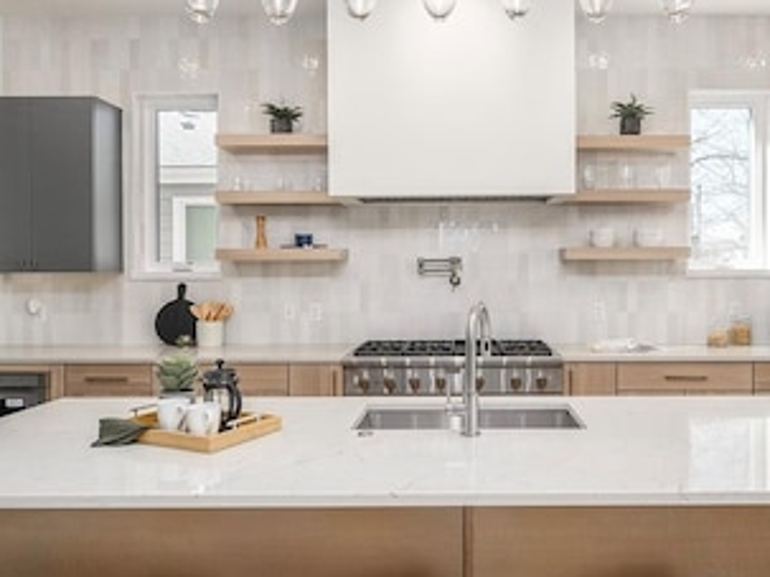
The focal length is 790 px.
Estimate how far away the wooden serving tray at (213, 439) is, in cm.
203.3
